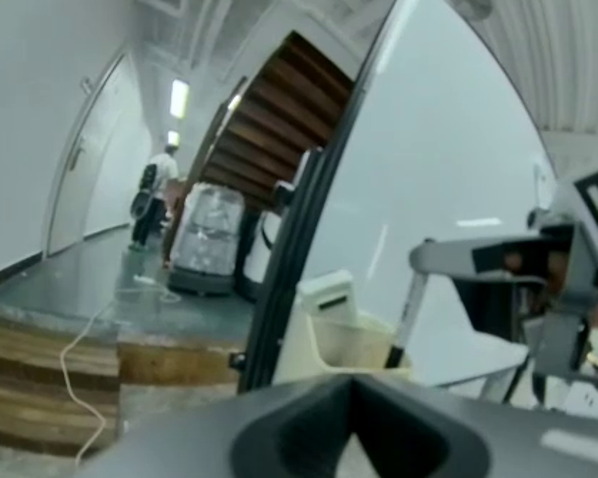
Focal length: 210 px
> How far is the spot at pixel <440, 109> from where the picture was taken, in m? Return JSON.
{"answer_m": 0.299}
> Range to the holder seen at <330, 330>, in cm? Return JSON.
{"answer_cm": 20.5}
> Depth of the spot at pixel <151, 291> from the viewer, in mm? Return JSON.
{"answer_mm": 1800}
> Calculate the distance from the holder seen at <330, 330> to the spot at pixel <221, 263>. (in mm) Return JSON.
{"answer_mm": 2187}
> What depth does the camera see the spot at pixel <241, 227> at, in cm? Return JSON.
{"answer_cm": 247.2}
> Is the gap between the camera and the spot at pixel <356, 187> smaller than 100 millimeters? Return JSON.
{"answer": false}
